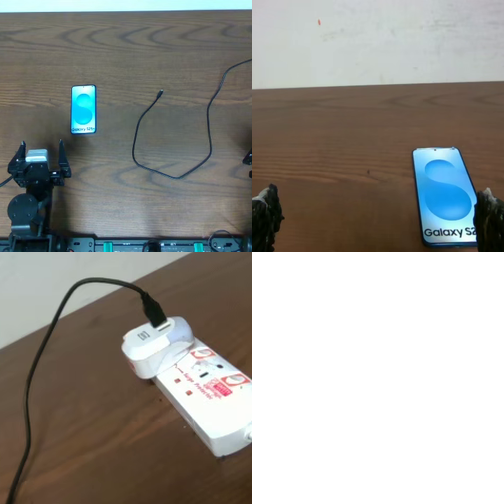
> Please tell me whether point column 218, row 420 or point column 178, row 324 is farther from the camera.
Point column 178, row 324
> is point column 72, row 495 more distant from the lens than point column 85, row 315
No
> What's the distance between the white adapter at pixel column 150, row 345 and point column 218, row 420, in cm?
9.9 cm
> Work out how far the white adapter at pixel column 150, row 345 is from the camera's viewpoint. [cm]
32.2 cm
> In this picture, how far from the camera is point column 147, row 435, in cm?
31.1 cm
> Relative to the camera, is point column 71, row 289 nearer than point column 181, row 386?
No
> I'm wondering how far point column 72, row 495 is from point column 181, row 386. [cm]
13.3 cm
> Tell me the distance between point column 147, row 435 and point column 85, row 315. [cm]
31.0 cm
